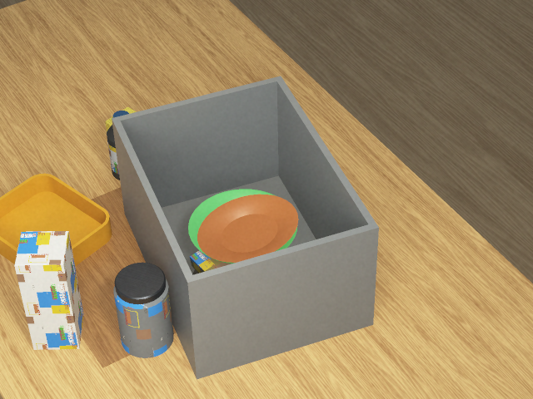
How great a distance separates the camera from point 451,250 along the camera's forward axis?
2.127 meters

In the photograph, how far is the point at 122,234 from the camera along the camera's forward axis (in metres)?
2.170

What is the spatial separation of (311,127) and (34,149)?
597 mm

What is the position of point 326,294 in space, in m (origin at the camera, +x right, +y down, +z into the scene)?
(0.093, 0.146, 1.915)

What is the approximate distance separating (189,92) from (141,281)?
25.87 inches

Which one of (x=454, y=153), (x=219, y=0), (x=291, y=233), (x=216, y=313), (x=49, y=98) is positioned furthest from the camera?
(x=454, y=153)

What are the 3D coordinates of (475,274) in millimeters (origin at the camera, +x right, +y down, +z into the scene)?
(349, 126, 2084)

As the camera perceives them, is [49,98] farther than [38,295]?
Yes

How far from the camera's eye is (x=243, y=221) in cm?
205.3

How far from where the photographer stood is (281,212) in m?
2.039

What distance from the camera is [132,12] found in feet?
8.737

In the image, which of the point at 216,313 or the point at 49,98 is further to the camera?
the point at 49,98

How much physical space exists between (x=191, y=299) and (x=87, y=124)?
69.3 centimetres

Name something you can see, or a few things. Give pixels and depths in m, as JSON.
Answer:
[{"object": "box", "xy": [50, 289], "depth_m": 1.887}, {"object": "tray", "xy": [52, 213], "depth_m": 2.209}]

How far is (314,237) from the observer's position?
84.72 inches

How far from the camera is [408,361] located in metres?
1.952

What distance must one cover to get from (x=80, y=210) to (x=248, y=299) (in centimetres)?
48.6

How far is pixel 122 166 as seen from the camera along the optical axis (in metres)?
2.080
